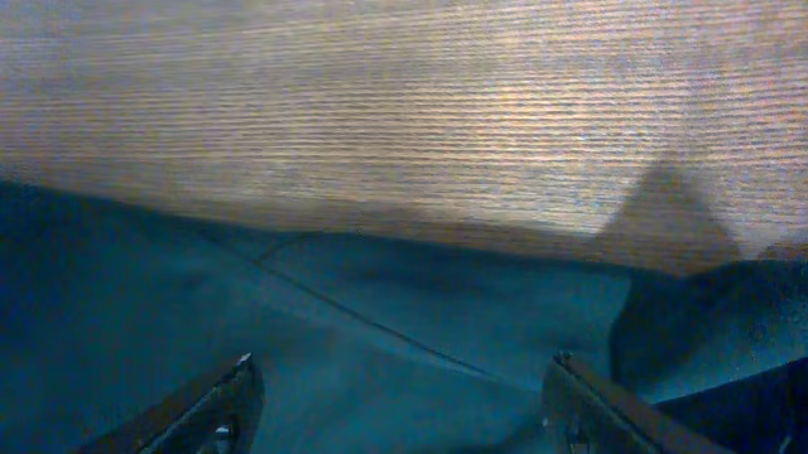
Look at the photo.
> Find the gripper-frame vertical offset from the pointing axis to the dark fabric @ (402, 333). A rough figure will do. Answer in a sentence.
For the arm to point straight at the dark fabric @ (402, 333), its up/down shift in the gripper frame is 4cm down.
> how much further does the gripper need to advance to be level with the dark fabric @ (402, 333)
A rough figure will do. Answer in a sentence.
Only counting the approach direction, the dark fabric @ (402, 333) is forward of the fingertip plane by 6cm.
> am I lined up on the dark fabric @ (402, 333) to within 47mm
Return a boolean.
true
